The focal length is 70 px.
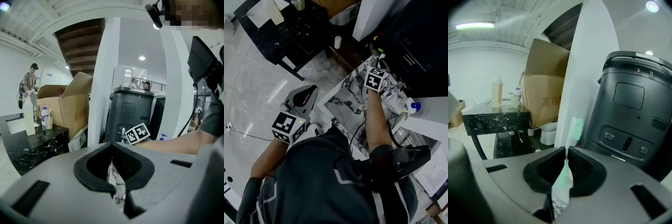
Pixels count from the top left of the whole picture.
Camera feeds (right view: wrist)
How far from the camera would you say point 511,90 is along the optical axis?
7.814ft

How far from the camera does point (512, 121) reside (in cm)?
44.0

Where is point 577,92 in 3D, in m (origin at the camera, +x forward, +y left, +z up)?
(0.487, -0.133, 0.156)

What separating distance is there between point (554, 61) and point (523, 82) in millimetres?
321

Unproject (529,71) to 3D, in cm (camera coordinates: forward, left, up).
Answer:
(44.3, 24.1, 30.4)

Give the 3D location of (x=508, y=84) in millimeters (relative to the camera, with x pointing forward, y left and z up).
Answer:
(2233, 2072, 1088)

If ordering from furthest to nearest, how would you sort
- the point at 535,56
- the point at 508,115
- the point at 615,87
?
the point at 508,115
the point at 535,56
the point at 615,87

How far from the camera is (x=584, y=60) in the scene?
16.83 inches

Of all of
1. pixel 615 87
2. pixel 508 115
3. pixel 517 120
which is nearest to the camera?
pixel 615 87

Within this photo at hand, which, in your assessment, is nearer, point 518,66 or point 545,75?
point 545,75

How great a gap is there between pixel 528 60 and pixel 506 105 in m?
0.463

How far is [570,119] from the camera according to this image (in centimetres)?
53.2

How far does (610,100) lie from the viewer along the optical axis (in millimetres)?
310

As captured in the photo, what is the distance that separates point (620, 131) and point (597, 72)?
0.671m

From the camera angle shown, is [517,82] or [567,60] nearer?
[567,60]

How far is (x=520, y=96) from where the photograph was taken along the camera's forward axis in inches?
24.37

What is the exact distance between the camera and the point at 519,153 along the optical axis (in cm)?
65.6

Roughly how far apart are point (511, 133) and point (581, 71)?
1.172 metres

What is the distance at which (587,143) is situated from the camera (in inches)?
17.17

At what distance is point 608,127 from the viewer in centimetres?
32.0

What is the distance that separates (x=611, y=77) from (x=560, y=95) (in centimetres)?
48.3

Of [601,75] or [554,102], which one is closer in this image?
[601,75]

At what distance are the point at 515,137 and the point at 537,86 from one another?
808 mm
